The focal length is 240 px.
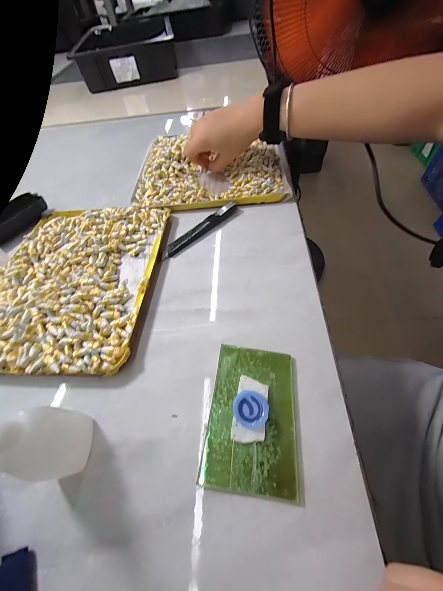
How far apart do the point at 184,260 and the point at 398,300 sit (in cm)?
123.1

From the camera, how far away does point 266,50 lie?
1.670 ft

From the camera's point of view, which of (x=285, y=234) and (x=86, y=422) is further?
(x=285, y=234)

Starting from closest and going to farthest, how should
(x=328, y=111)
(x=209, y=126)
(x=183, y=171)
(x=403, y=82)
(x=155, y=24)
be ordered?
(x=403, y=82), (x=328, y=111), (x=209, y=126), (x=183, y=171), (x=155, y=24)

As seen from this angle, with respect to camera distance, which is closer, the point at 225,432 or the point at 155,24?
the point at 225,432

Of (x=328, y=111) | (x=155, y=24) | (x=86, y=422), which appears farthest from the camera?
(x=155, y=24)

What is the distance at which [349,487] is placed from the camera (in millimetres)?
160

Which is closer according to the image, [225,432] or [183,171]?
[225,432]

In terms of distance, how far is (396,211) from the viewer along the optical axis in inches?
54.32

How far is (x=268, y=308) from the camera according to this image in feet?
0.805

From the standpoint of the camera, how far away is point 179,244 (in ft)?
1.015

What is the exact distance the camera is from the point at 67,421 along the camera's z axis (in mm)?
170

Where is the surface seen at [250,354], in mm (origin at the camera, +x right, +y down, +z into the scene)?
(27, 54, 217)

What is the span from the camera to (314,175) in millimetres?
1562

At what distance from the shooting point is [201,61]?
897 millimetres

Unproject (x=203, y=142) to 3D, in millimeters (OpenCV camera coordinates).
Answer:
(-26, -221, 342)

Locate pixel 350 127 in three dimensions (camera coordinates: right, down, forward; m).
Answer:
(0.156, -0.202, 0.286)

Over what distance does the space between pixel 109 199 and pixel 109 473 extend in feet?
1.238

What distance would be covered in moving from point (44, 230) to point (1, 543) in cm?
33.3

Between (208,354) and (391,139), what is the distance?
0.324 m

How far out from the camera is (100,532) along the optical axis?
160 mm

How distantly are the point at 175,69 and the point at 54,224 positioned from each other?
2.451 feet

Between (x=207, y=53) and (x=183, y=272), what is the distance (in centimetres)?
109.2
